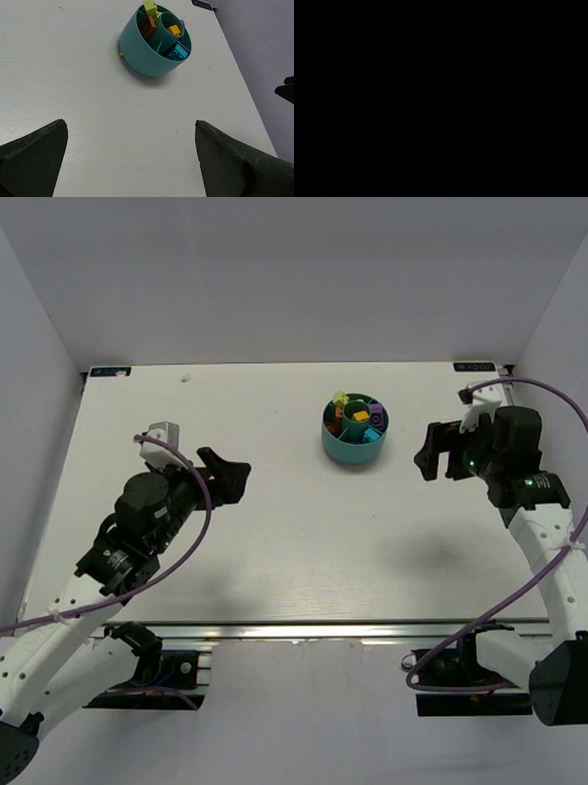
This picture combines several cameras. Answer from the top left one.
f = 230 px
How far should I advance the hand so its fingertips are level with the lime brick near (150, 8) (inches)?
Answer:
14 inches
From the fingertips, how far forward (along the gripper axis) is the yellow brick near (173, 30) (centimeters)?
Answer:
33 centimeters
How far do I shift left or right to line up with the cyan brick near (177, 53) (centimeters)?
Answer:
Right: 9 centimeters
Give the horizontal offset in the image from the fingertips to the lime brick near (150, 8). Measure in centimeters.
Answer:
Right: 3 centimeters
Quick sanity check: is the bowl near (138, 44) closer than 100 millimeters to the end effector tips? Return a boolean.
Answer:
False
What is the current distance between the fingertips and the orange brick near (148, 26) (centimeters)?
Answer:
36 centimeters
